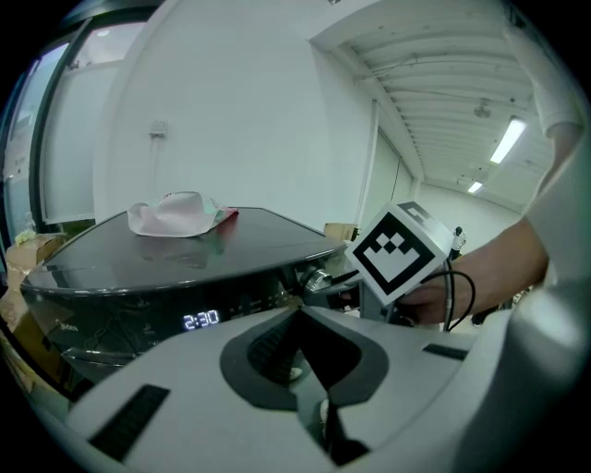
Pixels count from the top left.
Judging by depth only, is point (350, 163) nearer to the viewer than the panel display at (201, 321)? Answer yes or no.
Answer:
No
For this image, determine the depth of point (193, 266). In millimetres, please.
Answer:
140 millimetres
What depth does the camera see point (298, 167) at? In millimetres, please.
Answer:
969 millimetres
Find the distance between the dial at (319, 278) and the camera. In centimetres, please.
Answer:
22.4 centimetres
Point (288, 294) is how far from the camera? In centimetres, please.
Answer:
20.6 centimetres
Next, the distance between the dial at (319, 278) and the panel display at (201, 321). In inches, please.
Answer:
7.0 inches
